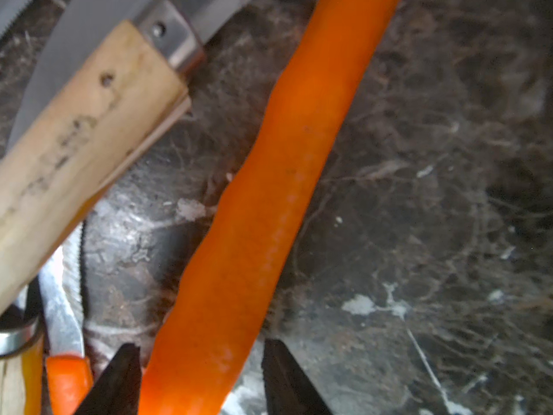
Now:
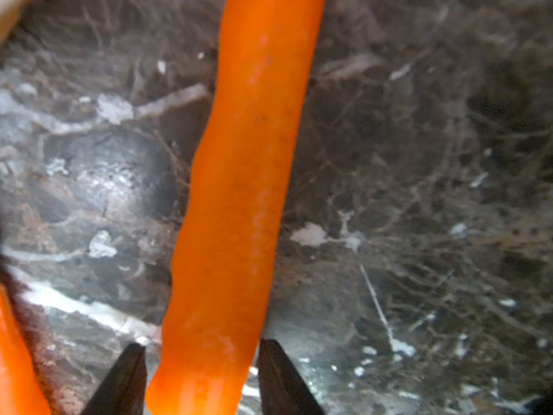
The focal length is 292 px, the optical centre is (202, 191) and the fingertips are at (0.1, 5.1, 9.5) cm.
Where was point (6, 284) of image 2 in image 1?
[90, 356]
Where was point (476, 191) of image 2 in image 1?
[507, 262]
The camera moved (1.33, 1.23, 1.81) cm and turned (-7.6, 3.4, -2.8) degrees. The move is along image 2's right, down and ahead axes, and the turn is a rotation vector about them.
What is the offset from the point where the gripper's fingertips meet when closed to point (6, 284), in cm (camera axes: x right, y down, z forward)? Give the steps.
Same point in image 1: (90, 356)
Lens distortion: small
With the camera's turn undone = (90, 356) rotated by (7.6, -3.4, 2.8) degrees = (71, 306)
Shift in x = 71 - 6 = 65 px
Pixels from centre = 71 - 202 = -131 px
Depth = (focal length × move right - pixels from centre × move ahead) / shift = (292 × 1.33 - (-131) × 1.81) / 65 = (388.36 - (-237.11)) / 65 = 625.47 / 65 = 9.6 cm
Right of the camera ≈ -6.5 cm
Down from the camera ≈ 2.9 cm
Offset = (right, down, depth) - fingertips = (-6.5, 2.9, 9.6) - (0.1, 5.1, 9.5) = (-6.6, -2.2, 0.1) cm
Would the fingertips close on that exact spot? no
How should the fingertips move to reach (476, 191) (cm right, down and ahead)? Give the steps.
Same point in image 1: (507, 262)
Lens distortion: small, but non-square pixels can throw off triangulation
Depth ≈ 7.8 cm
Right of the camera = (x - centre x) × depth / focal length = (476 - 202) × 7.8 / 292 = 7.3 cm
Down from the camera = (y - centre y) × depth / focal length = (191 - 191) × 7.8 / 292 = 0.0 cm
Offset = (right, down, depth) - fingertips = (7.3, 0.0, 7.8) - (0.1, 5.1, 9.5) = (7.2, -5.1, -1.7) cm
Would the fingertips close on that exact spot? no
